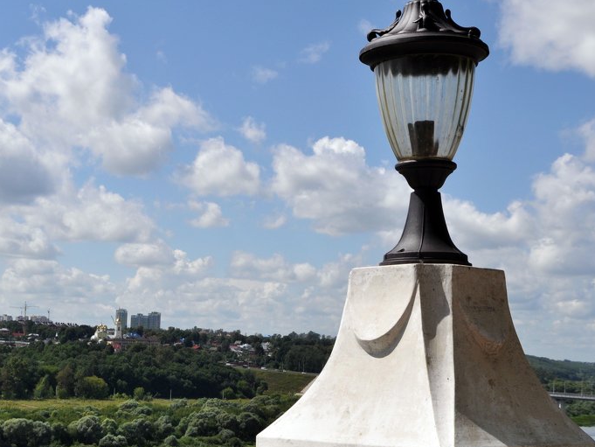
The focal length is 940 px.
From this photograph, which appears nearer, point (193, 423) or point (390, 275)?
point (390, 275)

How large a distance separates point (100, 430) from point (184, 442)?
510 cm

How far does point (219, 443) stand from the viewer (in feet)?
185

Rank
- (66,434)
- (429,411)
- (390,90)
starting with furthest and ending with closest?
(66,434) → (390,90) → (429,411)

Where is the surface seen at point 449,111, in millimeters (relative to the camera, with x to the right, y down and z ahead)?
(374, -276, 2364)

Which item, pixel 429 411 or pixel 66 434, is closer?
pixel 429 411

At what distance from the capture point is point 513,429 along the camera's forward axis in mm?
2089

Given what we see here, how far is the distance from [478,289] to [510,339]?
6.3 inches

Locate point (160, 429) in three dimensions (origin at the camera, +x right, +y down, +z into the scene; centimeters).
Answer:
(-852, 1278, 5760)

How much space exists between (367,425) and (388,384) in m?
0.10

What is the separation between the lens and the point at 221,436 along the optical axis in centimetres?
5743

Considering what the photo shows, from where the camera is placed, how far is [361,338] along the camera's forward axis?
2172 millimetres

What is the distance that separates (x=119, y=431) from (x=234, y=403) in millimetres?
16040

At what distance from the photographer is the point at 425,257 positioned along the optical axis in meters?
2.23

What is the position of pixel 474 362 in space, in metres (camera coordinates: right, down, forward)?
(0.39, 0.31, 2.11)

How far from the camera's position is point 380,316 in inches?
85.3

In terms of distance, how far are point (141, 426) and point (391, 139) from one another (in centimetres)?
5686

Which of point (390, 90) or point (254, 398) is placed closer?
point (390, 90)

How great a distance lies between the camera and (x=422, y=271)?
84.5 inches

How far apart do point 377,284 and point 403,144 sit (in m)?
0.40

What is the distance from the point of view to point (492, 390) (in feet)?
6.96

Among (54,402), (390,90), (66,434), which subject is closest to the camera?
(390,90)

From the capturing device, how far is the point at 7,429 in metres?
51.4
